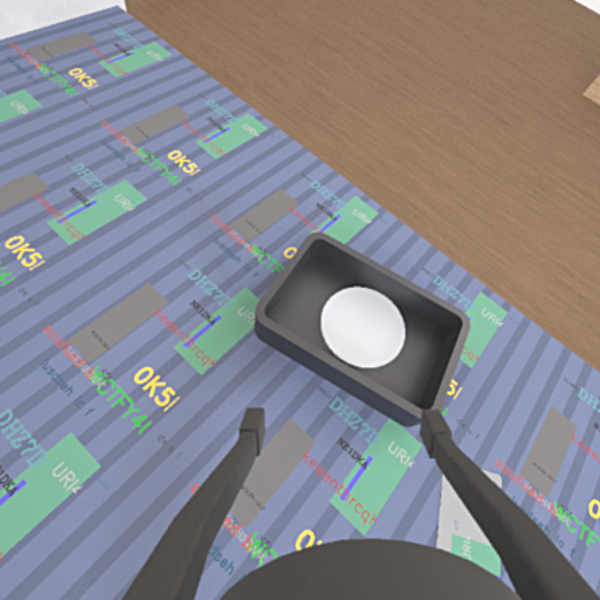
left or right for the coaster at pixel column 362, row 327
Looks like right.
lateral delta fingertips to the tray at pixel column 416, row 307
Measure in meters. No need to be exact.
Roughly 0.09 meters to the right for the tray at pixel column 416, row 307.
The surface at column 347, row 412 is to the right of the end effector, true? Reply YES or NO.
YES
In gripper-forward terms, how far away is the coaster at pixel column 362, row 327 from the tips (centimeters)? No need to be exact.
I'd say 20 centimeters.
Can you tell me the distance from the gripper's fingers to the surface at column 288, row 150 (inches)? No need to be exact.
The gap is 16 inches.
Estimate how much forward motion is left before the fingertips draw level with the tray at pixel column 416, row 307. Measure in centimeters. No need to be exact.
About 22 centimeters.
